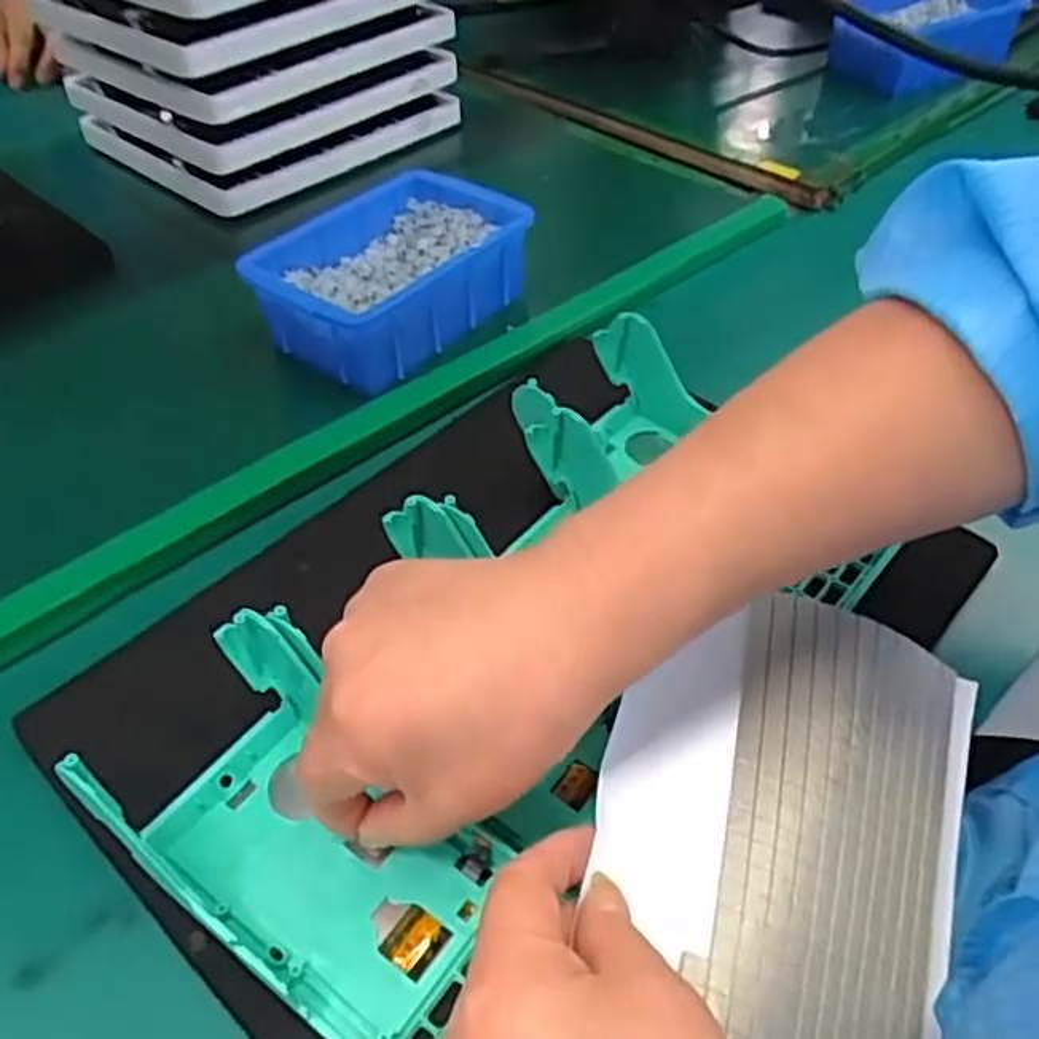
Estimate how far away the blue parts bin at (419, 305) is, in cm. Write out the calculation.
Endpoints: (274, 343), (533, 209)
Physical size ≈ 16.5 cm
Size in pixels = √((533 − 274)² + (343 − 209)²) = 292 px
Focal length ≈ 890 px
Distance = focal length × physical size ÷ size in pixels = 890 × 16.5 ÷ 292 = 50.3 cm
